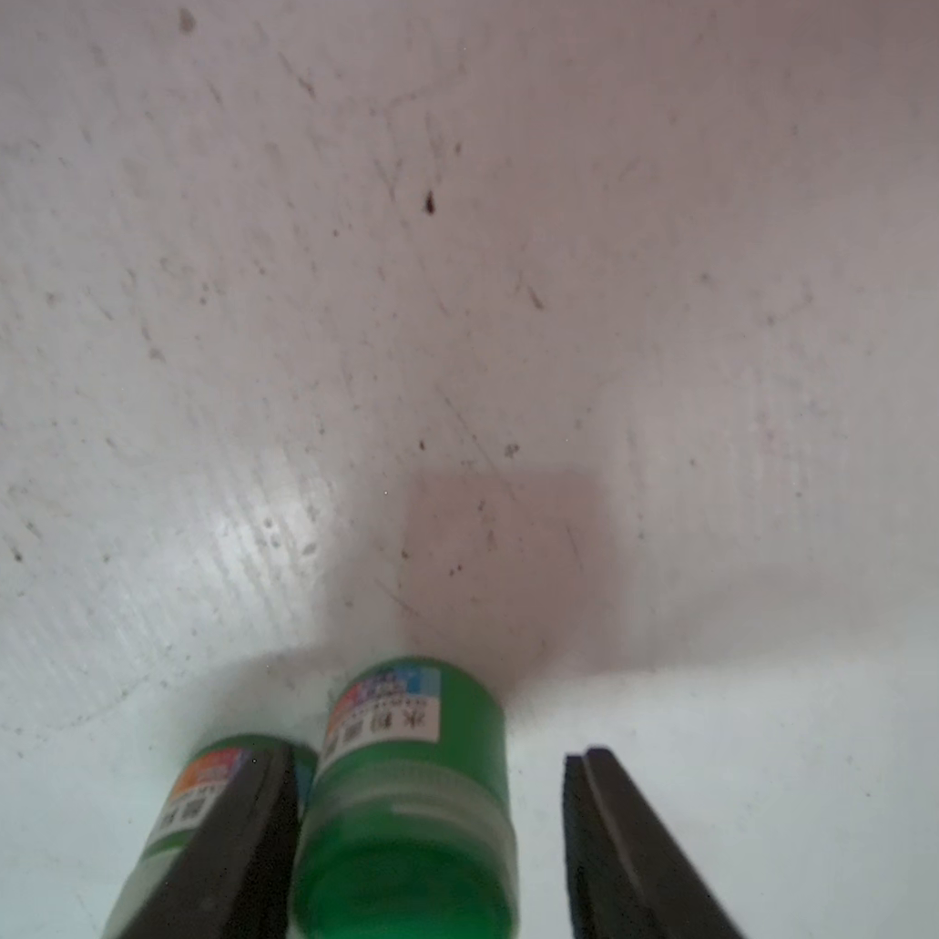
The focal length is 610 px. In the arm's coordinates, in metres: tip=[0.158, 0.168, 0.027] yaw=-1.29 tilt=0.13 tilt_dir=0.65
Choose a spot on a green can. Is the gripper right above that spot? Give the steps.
Green can: at (410, 837)
Spot straight below the gripper: (445, 786)
Gap right in the picture ≈ -0.004 m
Gap up in the picture ≈ 0.005 m, ignoring height (the point only appears below the landing spot because of the viewpoint)
Picture right, in the arm's axes = (cos(yaw), sin(yaw)) = (cos(-1.29), sin(-1.29)) = (0.277, -0.961)
Picture up, in the arm's axes = (-sin(yaw), cos(yaw)) = (0.961, 0.277)
Move = gap right × picture right + gap up × picture up = -0.004 × (0.277, -0.961) + 0.005 × (0.961, 0.277) = (0.004, 0.005) m
New position = tip + move = (0.158, 0.168) + (0.004, 0.005) = (0.162, 0.173) m
Distance to move = √(0.004² + 0.005²) = 0.006 m
Lined up (within 0.02 m)? 0.006 < 0.02, so yes
